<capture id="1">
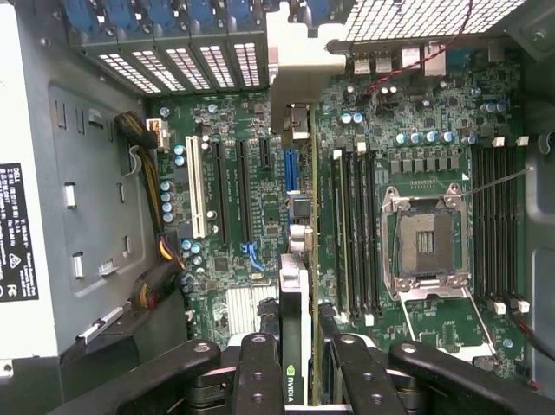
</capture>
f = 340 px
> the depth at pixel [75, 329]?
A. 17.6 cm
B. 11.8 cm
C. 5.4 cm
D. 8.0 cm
A. 17.6 cm
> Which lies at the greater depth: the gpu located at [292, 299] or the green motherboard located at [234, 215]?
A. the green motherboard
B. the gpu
A. the green motherboard
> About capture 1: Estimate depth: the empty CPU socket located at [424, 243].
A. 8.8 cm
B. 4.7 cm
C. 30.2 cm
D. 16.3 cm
C. 30.2 cm
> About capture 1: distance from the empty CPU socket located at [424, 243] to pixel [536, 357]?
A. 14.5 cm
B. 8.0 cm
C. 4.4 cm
A. 14.5 cm
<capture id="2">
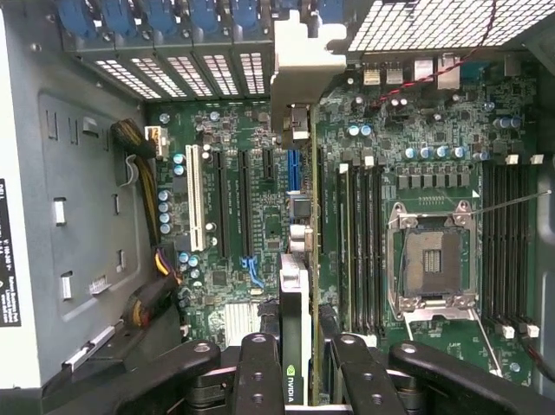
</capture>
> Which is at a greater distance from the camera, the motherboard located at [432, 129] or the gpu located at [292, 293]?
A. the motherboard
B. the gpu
A. the motherboard
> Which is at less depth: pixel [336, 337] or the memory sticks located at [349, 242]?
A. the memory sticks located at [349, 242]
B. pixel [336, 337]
B. pixel [336, 337]
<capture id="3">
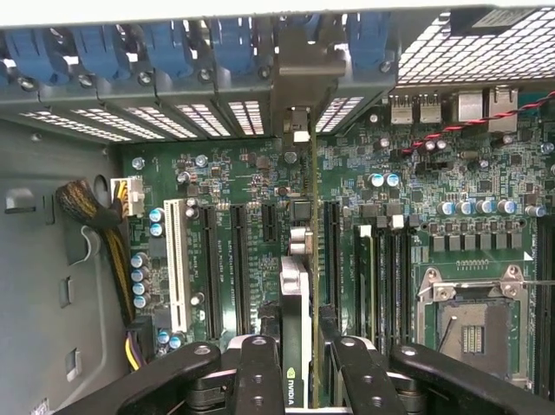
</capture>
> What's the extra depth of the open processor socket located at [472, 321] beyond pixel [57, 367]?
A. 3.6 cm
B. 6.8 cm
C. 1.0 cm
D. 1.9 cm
B. 6.8 cm
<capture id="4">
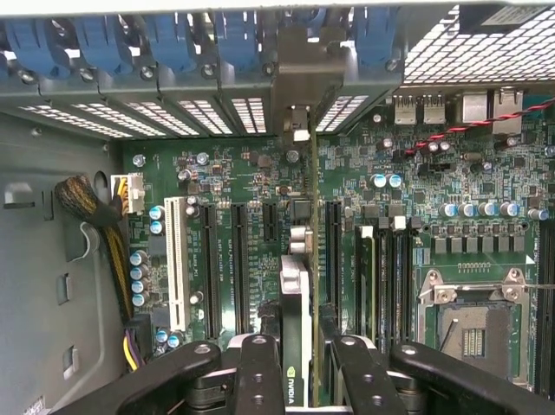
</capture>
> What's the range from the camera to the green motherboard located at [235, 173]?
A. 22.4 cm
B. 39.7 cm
A. 22.4 cm
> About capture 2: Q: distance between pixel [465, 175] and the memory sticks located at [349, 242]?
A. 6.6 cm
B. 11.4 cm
B. 11.4 cm
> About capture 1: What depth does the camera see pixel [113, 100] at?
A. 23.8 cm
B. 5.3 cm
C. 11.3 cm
A. 23.8 cm
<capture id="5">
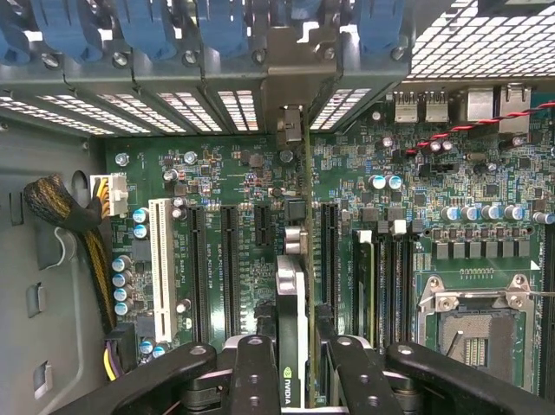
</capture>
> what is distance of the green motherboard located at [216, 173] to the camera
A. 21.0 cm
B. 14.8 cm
A. 21.0 cm
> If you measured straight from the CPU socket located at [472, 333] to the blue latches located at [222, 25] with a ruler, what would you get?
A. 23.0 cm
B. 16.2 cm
A. 23.0 cm
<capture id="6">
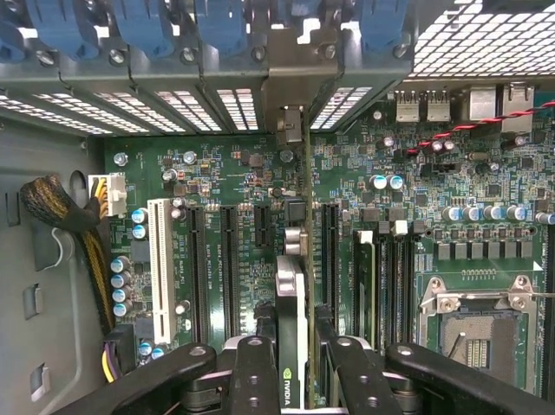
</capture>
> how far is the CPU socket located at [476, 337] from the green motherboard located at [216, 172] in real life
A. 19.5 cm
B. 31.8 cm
A. 19.5 cm
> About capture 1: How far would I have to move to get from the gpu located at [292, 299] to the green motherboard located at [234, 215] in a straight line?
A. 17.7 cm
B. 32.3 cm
A. 17.7 cm
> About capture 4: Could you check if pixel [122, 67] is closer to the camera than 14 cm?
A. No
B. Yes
B. Yes
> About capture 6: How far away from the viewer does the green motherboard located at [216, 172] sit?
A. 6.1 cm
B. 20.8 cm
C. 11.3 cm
B. 20.8 cm
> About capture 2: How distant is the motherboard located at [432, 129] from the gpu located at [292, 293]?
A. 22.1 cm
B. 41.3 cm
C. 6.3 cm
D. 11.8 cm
A. 22.1 cm
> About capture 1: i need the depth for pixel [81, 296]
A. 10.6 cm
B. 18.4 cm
B. 18.4 cm
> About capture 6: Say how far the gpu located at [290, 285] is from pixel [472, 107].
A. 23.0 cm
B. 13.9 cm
B. 13.9 cm
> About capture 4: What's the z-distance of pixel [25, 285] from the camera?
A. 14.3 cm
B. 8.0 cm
A. 14.3 cm
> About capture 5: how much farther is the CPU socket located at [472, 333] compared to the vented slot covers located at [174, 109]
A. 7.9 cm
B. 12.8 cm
A. 7.9 cm
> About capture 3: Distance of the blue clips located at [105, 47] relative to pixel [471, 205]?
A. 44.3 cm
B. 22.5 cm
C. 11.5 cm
B. 22.5 cm
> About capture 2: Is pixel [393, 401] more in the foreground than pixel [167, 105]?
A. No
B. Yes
B. Yes
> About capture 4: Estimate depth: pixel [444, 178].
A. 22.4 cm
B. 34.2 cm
A. 22.4 cm
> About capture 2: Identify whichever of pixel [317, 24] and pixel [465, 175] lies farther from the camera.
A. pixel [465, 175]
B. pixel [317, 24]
A. pixel [465, 175]
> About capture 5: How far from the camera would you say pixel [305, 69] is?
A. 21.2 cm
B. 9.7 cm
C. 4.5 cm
B. 9.7 cm
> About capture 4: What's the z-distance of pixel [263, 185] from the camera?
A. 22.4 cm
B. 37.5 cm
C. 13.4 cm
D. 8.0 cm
A. 22.4 cm
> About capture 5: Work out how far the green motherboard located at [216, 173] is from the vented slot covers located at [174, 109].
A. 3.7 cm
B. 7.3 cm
B. 7.3 cm
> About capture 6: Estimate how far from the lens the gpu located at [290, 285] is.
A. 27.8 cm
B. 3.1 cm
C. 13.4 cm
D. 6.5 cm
C. 13.4 cm
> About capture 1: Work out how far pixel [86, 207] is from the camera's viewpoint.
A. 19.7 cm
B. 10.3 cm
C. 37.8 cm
A. 19.7 cm
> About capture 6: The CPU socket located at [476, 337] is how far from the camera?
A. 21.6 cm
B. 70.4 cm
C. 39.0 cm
A. 21.6 cm
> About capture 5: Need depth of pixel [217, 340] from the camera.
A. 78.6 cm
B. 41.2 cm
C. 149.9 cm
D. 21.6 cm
D. 21.6 cm
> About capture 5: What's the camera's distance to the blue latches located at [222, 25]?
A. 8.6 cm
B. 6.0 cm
A. 8.6 cm
